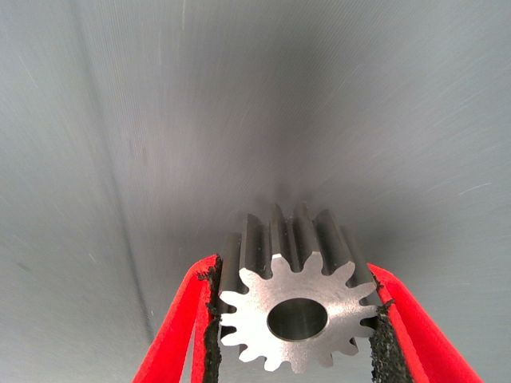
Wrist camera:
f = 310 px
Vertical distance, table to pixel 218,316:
0.048 meters.
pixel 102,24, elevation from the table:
0.000 meters.
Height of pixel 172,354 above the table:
0.060 meters.
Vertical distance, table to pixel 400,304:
0.050 meters.
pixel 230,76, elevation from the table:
0.000 meters.
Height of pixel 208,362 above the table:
0.058 meters.
